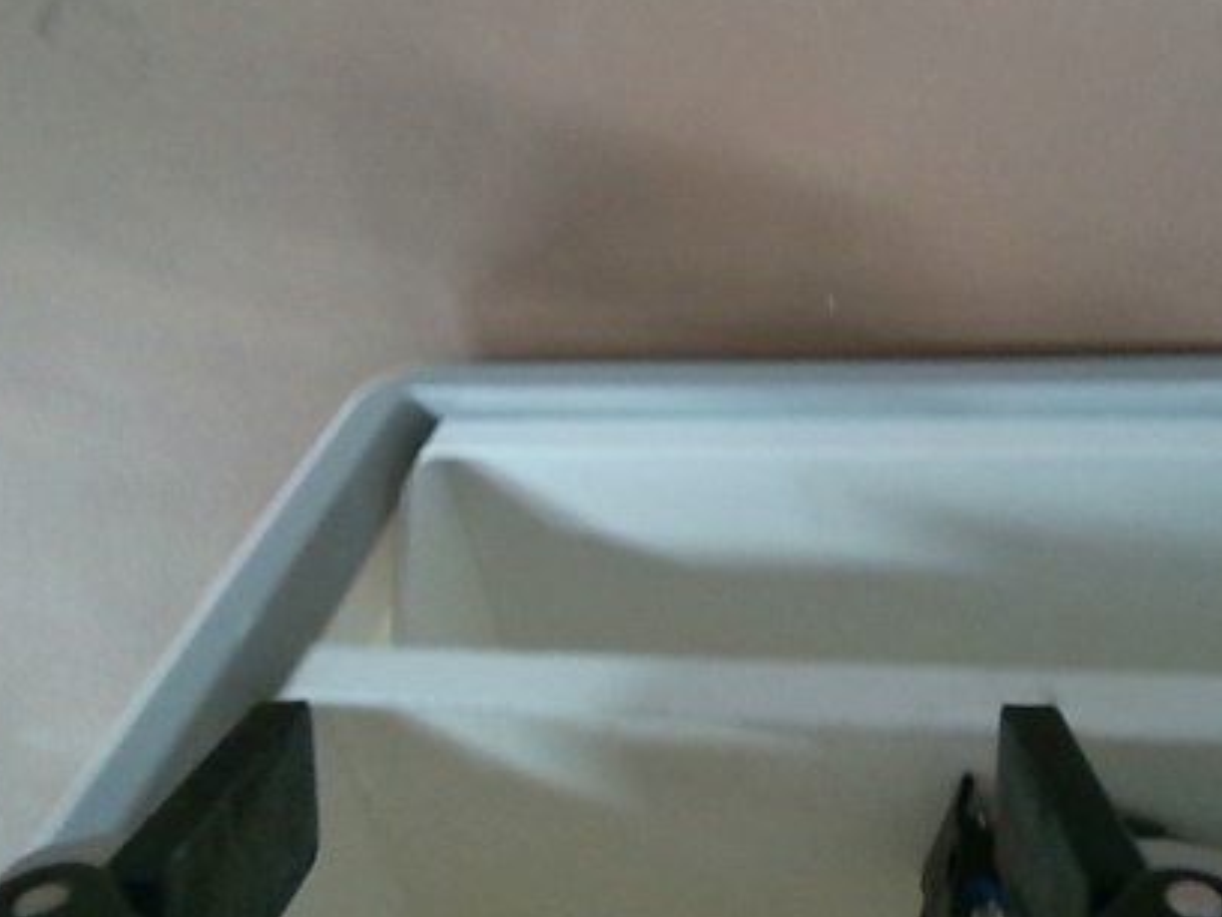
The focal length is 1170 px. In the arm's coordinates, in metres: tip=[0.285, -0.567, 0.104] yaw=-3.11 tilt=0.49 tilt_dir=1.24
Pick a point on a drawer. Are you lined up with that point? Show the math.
Drawer: pixel (1025, 588)
Going straight down, the gripper lands at: (763, 395)
Gap right in the picture ≈ 0.059 m
Gap up in the picture ≈ -0.040 m
Picture right, in the arm's axes = (cos(yaw), sin(yaw)) = (cos(-3.11), sin(-3.11)) = (-1.000, -0.032)
Picture up, in the arm's axes = (-sin(yaw), cos(yaw)) = (0.032, -1.000)
Move = gap right × picture right + gap up × picture up = 0.059 × (-1.000, -0.032) + (-0.040) × (0.032, -1.000) = (-0.060, 0.038) m
Target = tip + move = (0.285, -0.567) + (-0.060, 0.038) = (0.225, -0.529) m
Distance to move = √((-0.060)² + 0.038²) = 0.071 m
Lined up (within 0.02 m)? 0.071 ≥ 0.02, so no
